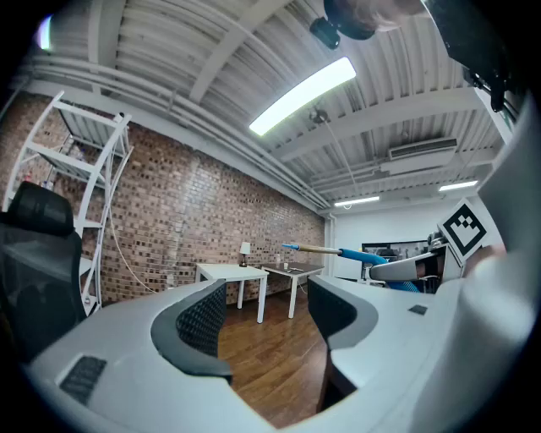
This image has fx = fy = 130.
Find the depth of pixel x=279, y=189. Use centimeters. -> It's about 298.0 cm away.
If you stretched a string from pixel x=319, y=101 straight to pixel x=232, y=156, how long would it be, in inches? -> 63.7 in or so.
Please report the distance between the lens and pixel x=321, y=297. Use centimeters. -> I'd estimate 8.9 cm.
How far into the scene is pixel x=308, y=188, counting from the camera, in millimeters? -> About 2995 mm from the camera.
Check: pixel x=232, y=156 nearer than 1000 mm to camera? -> No
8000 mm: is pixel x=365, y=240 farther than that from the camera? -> No
